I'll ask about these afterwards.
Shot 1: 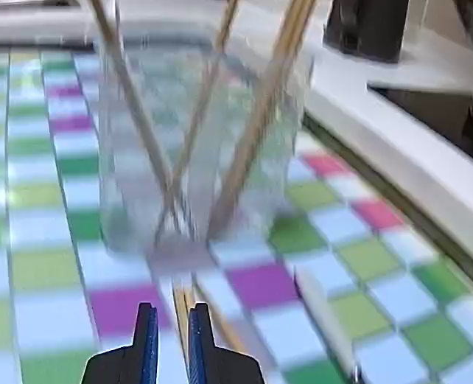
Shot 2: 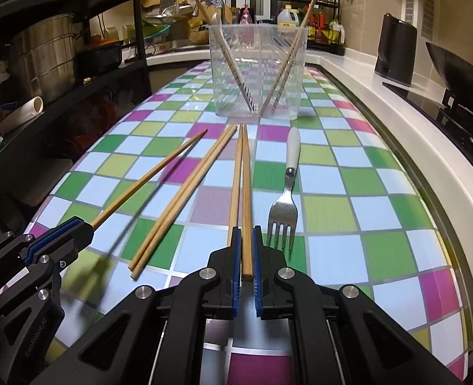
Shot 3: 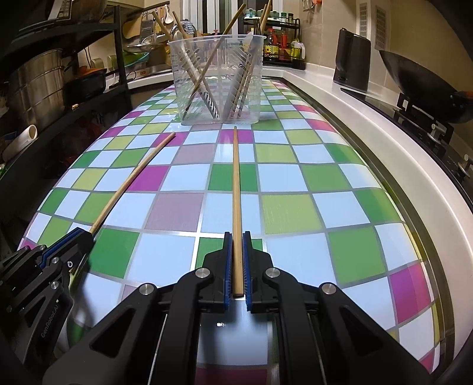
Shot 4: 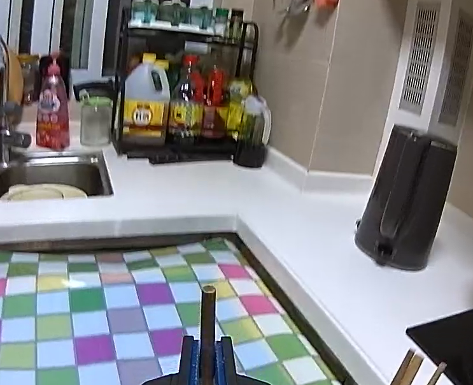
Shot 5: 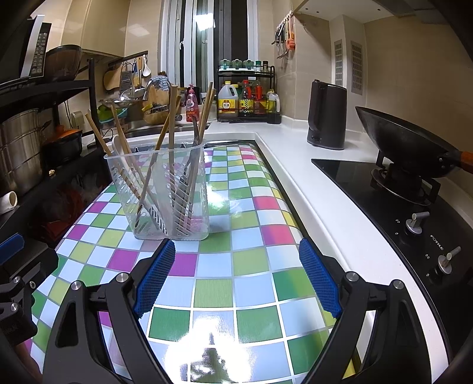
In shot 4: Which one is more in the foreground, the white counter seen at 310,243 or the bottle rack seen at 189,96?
white counter
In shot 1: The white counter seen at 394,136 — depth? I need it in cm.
49.0
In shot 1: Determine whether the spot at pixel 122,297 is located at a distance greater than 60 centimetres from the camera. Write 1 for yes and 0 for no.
0
